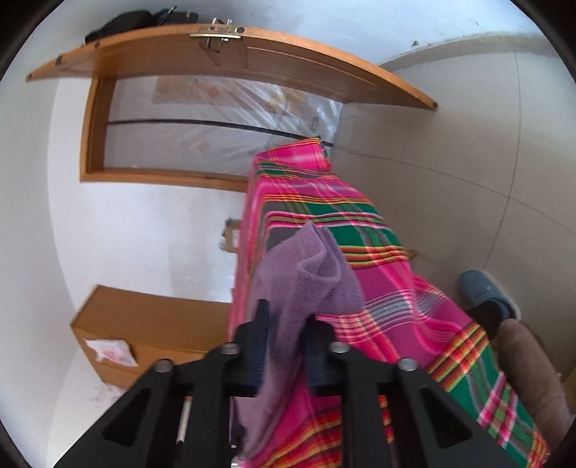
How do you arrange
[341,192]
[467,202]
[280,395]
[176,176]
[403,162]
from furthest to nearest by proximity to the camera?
[176,176], [403,162], [467,202], [341,192], [280,395]

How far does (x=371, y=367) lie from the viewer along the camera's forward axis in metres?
0.072

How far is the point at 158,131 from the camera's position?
1.369m

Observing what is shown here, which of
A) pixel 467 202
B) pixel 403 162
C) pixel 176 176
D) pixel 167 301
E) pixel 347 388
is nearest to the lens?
pixel 347 388

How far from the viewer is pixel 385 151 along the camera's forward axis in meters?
1.065

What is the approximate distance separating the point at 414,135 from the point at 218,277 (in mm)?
1658

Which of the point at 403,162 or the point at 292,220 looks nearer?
the point at 292,220

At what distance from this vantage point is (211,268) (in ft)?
5.524

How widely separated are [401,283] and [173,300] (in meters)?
1.881

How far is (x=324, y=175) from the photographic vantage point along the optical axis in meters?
0.508

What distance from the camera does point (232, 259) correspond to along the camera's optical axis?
1681 mm

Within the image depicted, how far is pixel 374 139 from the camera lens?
45.66 inches

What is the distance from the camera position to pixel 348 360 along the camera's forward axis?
7.6 centimetres

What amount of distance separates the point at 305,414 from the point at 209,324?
1639 millimetres

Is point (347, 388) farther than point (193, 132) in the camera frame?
No

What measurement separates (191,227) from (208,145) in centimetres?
65.2

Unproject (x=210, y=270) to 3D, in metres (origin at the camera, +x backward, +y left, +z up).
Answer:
(-1.688, 0.613, -0.180)

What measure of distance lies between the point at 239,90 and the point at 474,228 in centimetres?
174.1

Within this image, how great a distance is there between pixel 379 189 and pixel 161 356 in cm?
176.5

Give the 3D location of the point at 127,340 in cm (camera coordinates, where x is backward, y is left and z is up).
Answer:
(-113.9, 110.1, -63.7)

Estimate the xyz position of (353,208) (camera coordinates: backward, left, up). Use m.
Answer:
(-0.329, -0.102, 0.059)

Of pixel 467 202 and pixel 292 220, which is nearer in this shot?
pixel 292 220

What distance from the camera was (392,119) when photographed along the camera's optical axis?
97.9cm
